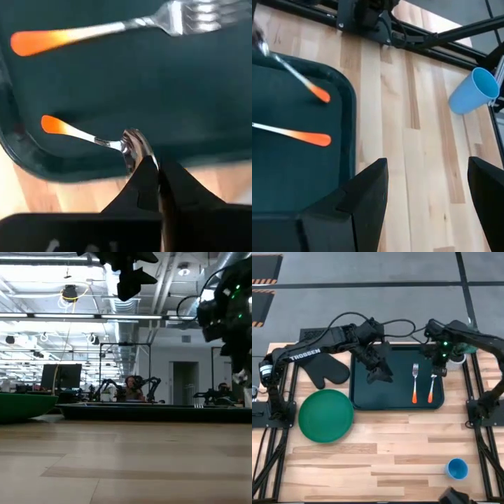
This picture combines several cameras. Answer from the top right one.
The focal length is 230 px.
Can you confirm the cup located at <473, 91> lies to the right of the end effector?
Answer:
Yep.
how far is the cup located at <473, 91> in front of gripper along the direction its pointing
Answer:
Roughly 393 mm.
